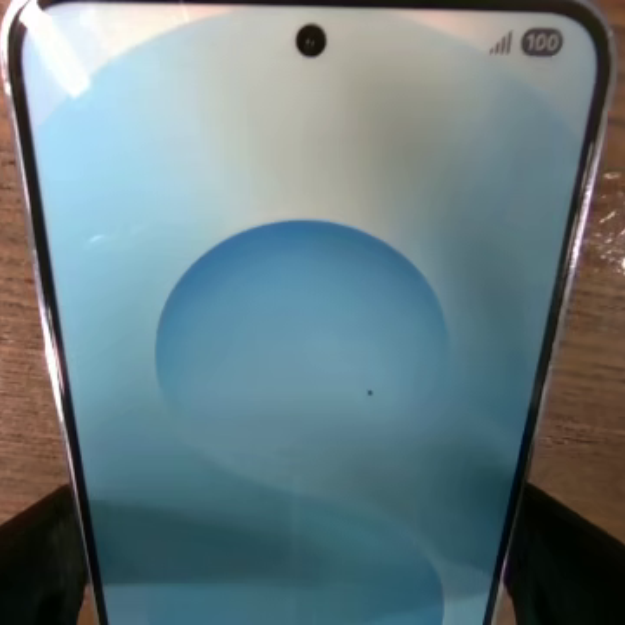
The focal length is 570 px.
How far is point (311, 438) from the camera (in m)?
0.076
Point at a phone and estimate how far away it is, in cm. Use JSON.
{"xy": [308, 167], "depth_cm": 6.4}
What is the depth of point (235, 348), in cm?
7.1
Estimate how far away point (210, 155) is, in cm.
6.3
